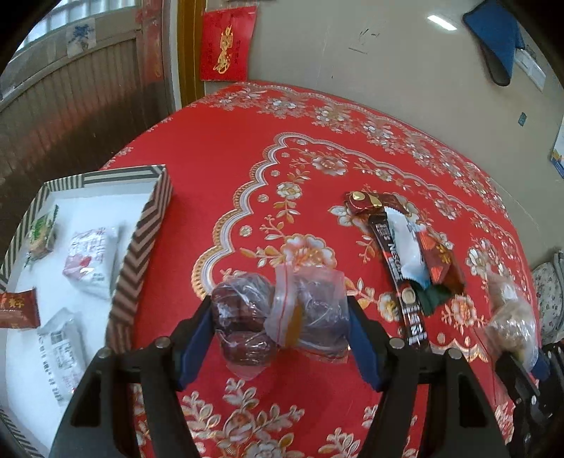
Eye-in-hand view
red tablecloth (x, y)	(226, 148)
point-to-point distance the striped box at pixel (141, 243)–the point at (189, 96)	646 mm.
